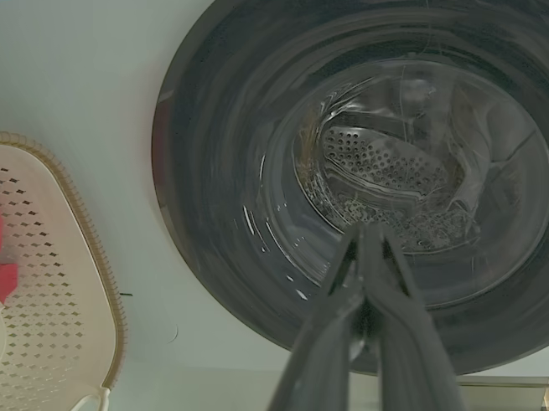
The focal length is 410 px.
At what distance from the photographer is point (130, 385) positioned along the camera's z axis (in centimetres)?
78.0

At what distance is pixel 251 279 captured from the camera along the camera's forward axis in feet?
1.585

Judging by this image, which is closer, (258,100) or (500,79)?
(500,79)

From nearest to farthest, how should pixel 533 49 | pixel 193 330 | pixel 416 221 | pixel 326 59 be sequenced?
pixel 533 49
pixel 326 59
pixel 416 221
pixel 193 330

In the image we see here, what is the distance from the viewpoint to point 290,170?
0.437 meters

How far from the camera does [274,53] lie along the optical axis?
1.151 feet

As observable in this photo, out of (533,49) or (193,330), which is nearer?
(533,49)

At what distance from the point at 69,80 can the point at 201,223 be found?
0.602 ft

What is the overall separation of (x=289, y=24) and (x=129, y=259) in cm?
37.0

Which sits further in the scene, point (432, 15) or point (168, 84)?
point (168, 84)

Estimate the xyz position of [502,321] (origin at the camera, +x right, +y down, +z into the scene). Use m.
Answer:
(0.258, 0.134, 0.421)

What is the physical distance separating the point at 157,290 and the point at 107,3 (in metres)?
0.351

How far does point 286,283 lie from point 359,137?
193mm

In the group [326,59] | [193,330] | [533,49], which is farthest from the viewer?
[193,330]

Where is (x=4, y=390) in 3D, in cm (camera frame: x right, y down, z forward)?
(-29.1, 20.3, 49.3)

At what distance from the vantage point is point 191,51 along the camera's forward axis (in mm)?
352

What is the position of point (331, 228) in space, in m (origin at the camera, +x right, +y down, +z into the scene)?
(0.068, 0.027, 0.482)

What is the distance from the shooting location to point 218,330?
0.601 metres

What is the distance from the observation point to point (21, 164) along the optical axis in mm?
432

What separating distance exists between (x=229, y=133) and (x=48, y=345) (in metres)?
0.341

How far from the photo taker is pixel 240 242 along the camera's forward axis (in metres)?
0.462

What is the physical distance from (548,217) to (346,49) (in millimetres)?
249

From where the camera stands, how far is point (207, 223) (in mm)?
447
